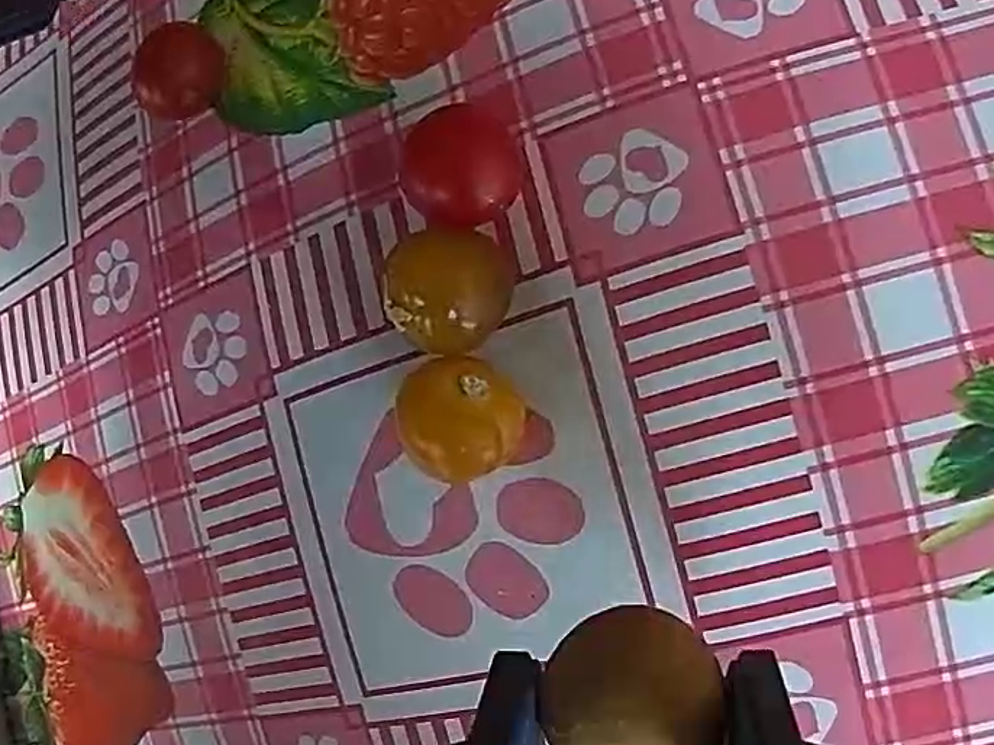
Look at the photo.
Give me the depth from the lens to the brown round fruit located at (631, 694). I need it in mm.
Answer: about 108 mm
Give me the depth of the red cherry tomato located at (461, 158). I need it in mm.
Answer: about 139 mm
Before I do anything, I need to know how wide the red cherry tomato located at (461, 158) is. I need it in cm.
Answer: about 2 cm
